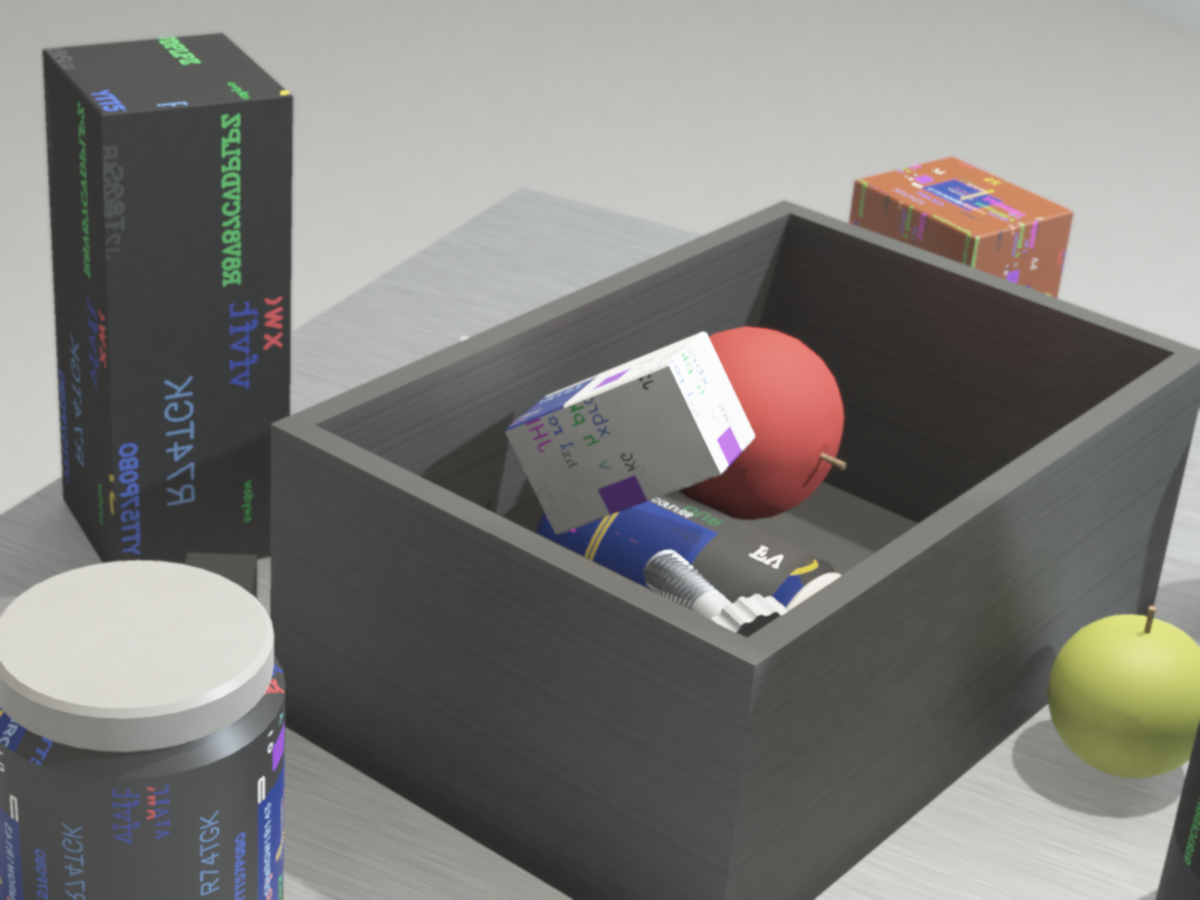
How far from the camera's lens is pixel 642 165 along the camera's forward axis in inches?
129.92

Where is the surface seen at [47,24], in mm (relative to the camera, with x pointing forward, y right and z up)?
(3657, -909, 700)

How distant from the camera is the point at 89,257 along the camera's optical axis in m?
0.820

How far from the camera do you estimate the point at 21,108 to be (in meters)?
3.314

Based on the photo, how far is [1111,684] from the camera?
2.556 ft

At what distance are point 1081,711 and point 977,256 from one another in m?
0.249

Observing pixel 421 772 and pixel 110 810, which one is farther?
pixel 421 772

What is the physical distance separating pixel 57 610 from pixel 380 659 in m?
0.131

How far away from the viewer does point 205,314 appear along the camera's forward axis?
2.724 ft

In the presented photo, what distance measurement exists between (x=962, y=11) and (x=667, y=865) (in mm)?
3602

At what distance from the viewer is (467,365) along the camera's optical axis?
80.1 cm

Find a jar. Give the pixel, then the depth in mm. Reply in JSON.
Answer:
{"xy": [140, 739], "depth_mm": 616}

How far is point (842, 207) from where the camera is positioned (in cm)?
321.3

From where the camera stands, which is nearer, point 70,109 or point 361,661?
point 361,661

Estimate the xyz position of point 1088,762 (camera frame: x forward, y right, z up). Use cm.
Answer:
(79.7, 17.5, -11.2)

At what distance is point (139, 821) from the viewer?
0.625 metres

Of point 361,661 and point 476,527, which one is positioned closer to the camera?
point 476,527

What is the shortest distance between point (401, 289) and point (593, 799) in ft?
1.573
